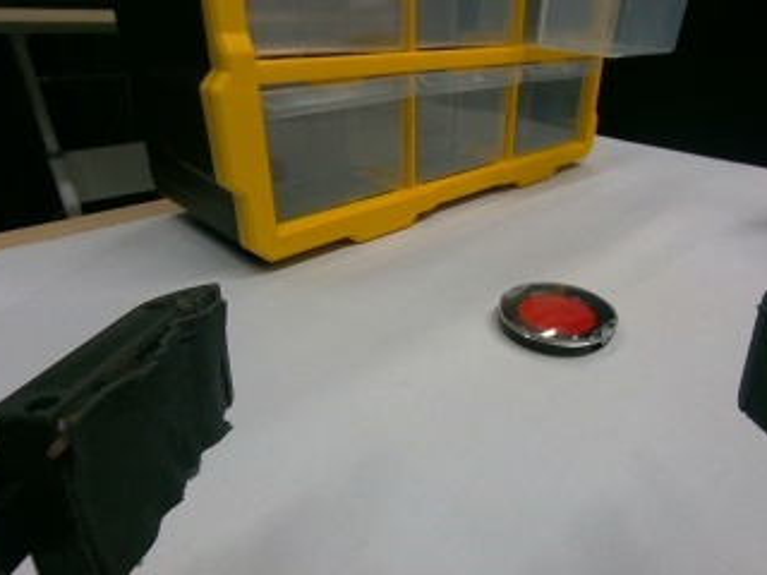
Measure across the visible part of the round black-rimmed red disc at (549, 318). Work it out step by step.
Actual size ~ 6.1 cm
Edges: (499, 318), (617, 318)
Size in the image = 617 - 499 = 118 px
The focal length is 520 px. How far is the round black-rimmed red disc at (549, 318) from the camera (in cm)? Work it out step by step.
Distance from the camera = focal length * actual size / size in the image = 520 * 6.1 / 118 = 26.9 cm
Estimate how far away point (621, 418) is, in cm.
21.8
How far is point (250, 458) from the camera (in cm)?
19.2
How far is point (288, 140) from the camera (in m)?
0.311
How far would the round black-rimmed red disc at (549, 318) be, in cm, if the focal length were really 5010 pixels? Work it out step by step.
Distance from the camera = focal length * actual size / size in the image = 5010 * 6.1 / 118 = 259.0 cm
